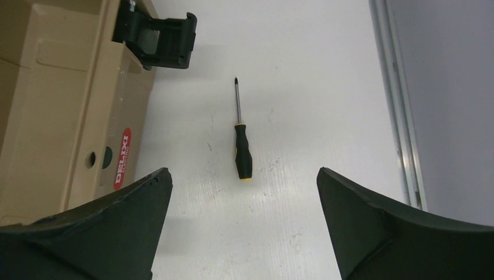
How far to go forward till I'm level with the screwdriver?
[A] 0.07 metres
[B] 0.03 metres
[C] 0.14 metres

[C] 0.14 metres

